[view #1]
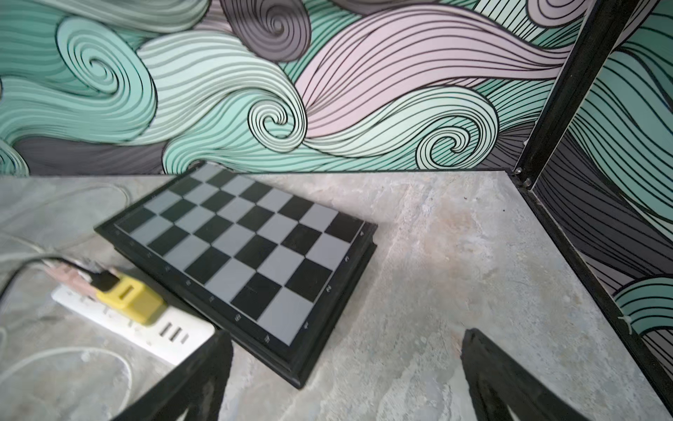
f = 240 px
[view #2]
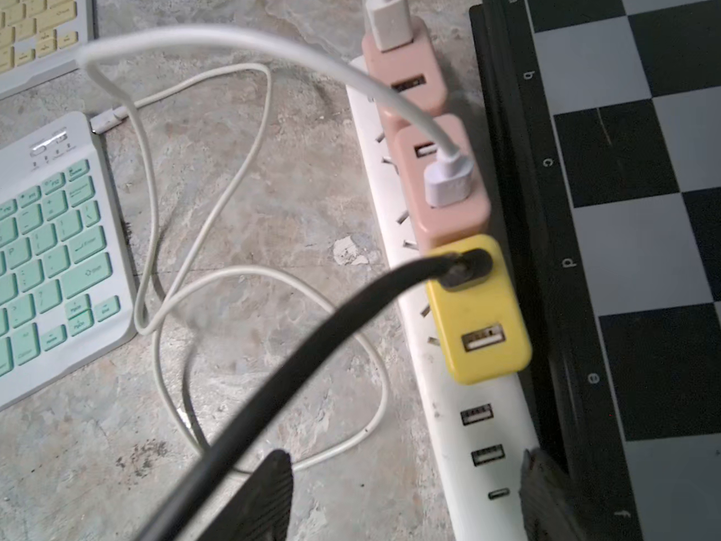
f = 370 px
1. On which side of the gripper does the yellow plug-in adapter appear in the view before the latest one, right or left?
left
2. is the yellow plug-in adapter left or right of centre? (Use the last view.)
right
